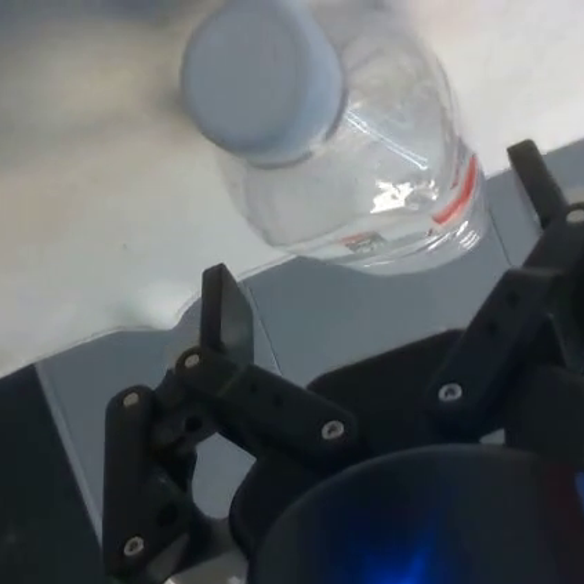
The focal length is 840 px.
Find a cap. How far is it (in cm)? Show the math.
Pixel: (264, 72)
Endpoints: (200, 128), (323, 33)
Size in the image = sqrt((323 - 200)**2 + (128 - 33)**2) = 155 px
Real size ~ 3.2 cm
Distance from the camera = focal length * real size / size in the image = 840 * 3.2 / 155 = 17.3 cm
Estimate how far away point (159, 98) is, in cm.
23.2
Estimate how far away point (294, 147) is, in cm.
18.0
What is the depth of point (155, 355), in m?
1.360
